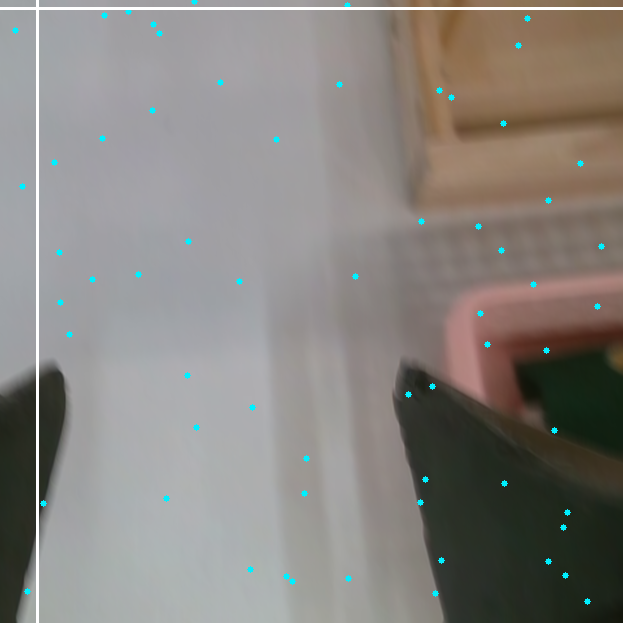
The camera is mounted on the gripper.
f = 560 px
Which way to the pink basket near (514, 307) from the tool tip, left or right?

right

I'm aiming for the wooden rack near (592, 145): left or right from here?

right

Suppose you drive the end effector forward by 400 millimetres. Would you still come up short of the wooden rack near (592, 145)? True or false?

false

